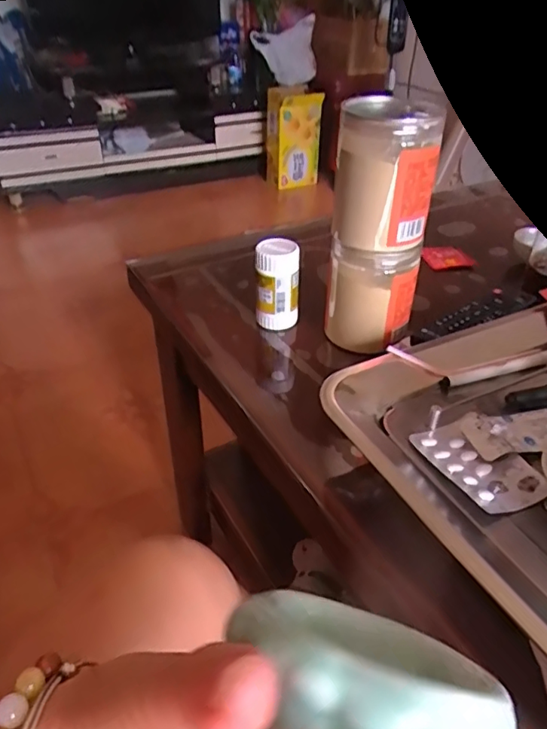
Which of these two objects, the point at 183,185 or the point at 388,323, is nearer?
the point at 388,323

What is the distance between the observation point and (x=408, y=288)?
1.716 ft

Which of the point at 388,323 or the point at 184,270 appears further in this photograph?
the point at 184,270

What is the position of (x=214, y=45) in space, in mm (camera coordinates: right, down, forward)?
(-249, -1345, 2322)

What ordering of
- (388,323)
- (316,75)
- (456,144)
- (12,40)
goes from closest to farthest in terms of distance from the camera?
(388,323) → (12,40) → (456,144) → (316,75)

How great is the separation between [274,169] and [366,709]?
2530mm

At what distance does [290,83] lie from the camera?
2313mm

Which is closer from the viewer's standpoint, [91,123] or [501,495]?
[501,495]

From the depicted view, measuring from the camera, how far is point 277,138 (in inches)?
91.29

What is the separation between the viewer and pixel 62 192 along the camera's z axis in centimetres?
208.4

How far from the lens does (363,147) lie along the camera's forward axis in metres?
0.431

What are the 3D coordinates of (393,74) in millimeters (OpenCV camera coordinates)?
(479, -1158, 2196)

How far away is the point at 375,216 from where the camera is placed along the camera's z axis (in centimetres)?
48.0

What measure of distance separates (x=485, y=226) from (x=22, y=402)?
114.7cm

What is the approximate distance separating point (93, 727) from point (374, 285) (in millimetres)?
424

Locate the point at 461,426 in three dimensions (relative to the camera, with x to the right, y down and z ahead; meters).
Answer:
(0.133, 0.044, 0.391)

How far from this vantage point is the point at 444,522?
347 millimetres

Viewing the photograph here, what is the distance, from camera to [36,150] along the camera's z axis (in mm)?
1955

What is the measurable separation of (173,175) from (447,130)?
1112mm

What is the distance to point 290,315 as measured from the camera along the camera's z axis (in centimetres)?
58.0

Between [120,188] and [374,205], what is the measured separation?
6.375 feet

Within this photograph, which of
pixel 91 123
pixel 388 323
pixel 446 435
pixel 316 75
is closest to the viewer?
pixel 446 435

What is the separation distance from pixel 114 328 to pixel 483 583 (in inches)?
55.23
